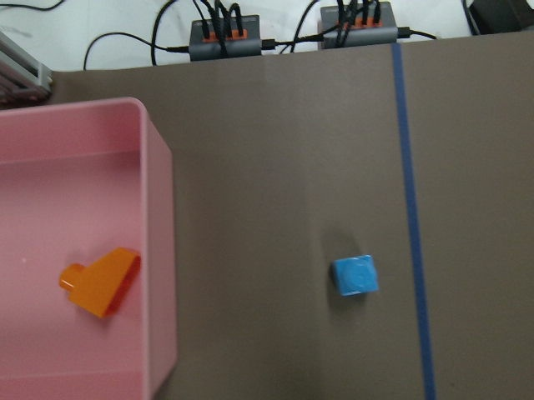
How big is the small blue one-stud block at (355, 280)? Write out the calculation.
Actual size ≈ 3.0 cm
Endpoints: (351, 257), (358, 294)
Size in the image = √((358 − 351)² + (294 − 257)²) = 38 px
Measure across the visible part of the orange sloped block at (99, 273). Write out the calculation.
Actual size ≈ 5.9 cm
Endpoints: (80, 307), (113, 249)
Size in the image = √((113 − 80)² + (307 − 249)²) = 67 px
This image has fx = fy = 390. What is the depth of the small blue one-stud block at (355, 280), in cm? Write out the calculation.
Distance from the camera = focal length × actual size / size in the image = 390 × 3.0 / 38 = 30.8 cm
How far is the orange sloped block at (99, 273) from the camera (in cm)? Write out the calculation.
Distance from the camera = focal length × actual size / size in the image = 390 × 5.9 / 67 = 34.3 cm
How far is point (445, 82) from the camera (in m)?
0.40
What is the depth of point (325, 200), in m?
0.39
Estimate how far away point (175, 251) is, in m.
0.39
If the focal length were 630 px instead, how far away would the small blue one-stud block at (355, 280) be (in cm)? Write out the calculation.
Distance from the camera = focal length × actual size / size in the image = 630 × 3.0 / 38 = 49.7 cm
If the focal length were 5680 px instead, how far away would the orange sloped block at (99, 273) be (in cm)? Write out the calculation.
Distance from the camera = focal length × actual size / size in the image = 5680 × 5.9 / 67 = 500.2 cm
